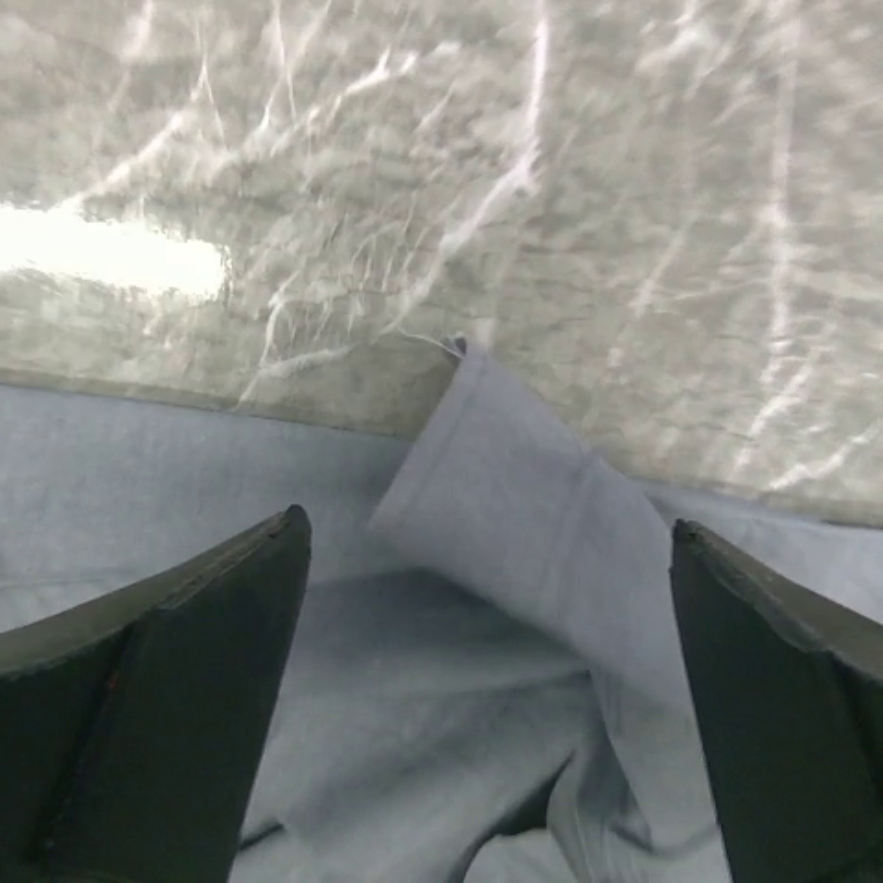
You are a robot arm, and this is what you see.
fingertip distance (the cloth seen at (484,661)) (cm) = 12.4
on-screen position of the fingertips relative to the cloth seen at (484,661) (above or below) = above
